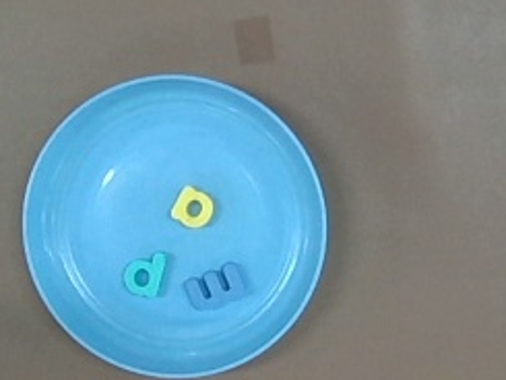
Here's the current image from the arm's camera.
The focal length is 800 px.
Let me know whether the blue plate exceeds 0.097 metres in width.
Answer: yes
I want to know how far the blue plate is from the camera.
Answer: 0.541 metres
